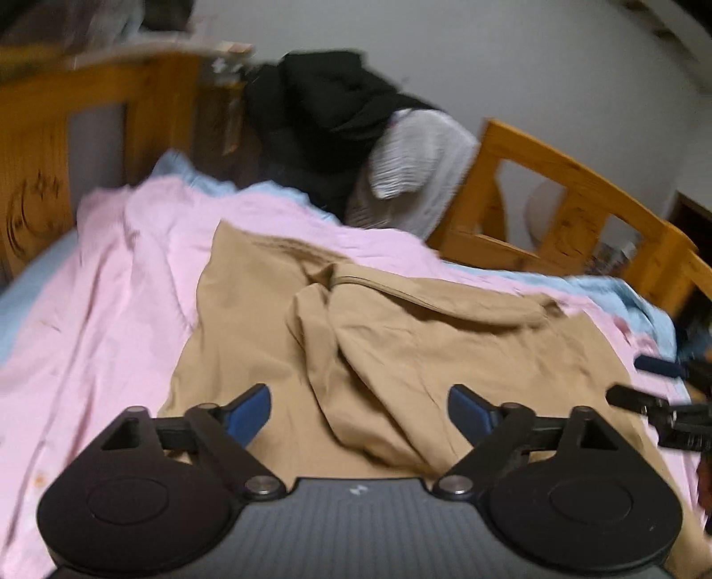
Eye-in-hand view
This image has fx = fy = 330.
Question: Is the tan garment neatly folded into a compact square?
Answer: No, the tan garment is spread out loosely with creases and folds.

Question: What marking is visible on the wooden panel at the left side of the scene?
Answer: The wooden panel bears a dark, curving decorative design.

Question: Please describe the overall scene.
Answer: A tan garment lies loosely spread over pink bedding, with light blue fabric visible around the edges, on what appears to be a wooden-framed bed or sofa. A black garment and a grey-white cloth are draped at the back against a plain wall. Black gripper jaws with blue parts are visible in the foreground.

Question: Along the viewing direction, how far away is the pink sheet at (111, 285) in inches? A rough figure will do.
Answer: Roughly 9 inches.

